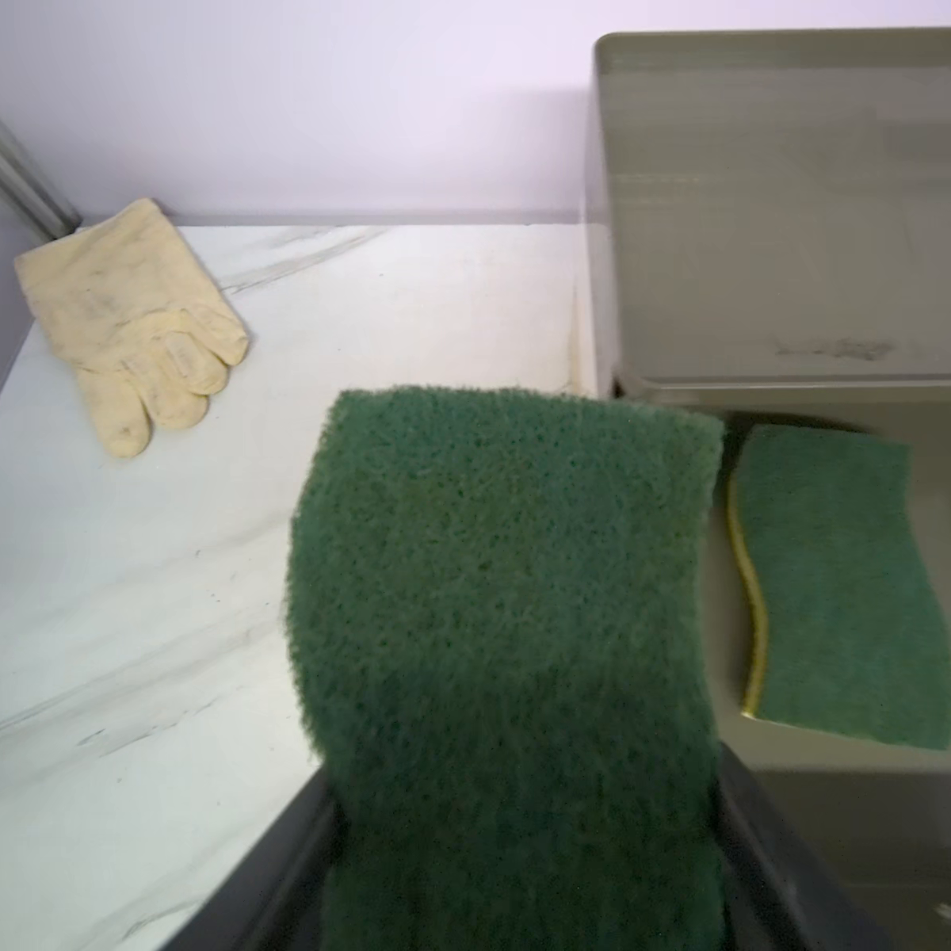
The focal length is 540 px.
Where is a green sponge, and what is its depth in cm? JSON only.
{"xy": [850, 671], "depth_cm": 19.3}
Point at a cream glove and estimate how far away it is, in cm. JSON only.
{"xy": [137, 318], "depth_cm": 46.4}
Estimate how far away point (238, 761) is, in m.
0.33
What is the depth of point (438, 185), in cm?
52.1
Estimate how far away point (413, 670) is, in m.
0.08
